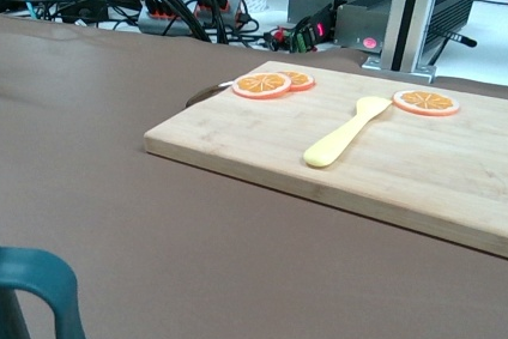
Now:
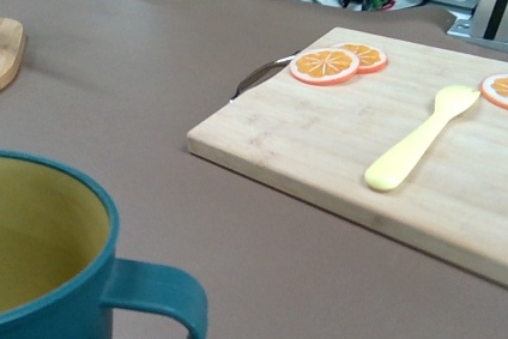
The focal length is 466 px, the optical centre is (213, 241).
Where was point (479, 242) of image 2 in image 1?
[402, 199]
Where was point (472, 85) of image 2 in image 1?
[385, 97]
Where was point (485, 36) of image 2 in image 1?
[392, 68]
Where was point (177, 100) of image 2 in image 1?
[132, 115]
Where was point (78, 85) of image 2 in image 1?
[37, 106]
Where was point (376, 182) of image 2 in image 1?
[313, 160]
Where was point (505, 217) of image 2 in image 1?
[420, 182]
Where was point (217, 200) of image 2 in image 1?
[174, 185]
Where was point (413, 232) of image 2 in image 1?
[348, 197]
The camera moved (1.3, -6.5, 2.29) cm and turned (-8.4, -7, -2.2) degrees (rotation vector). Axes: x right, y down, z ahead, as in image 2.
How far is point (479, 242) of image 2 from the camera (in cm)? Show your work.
Same point in image 1: (402, 199)
Lens distortion: small
Without the rotation = (402, 199) rotated by (8.4, 7, 2.2) degrees = (481, 133)
Disparity in y = 133 − 242 = -109 px
Pixels from centre = 133 − 241 = -108 px
Depth = (focal length × move down − pixels from centre × move ahead) ÷ disparity = (466 × (-6.5) − (-108) × 2.29) ÷ (-109) = (-3029 − (-247.32)) ÷ (-109) = -2781.68 ÷ (-109) = 25.5 cm
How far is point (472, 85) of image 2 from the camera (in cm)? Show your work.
Same point in image 1: (385, 97)
Lens distortion: small
Without the rotation = (385, 97) rotated by (8.4, 7, 2.2) degrees = (474, 16)
Disparity in y = 16 − 85 = -69 px
Pixels from centre = 16 − 241 = -225 px
Depth = (focal length × move down − pixels from centre × move ahead) ÷ disparity = (466 × (-6.5) − (-225) × 2.29) ÷ (-69) = (-3029 − (-515.25)) ÷ (-69) = -2513.75 ÷ (-69) = 36.4 cm
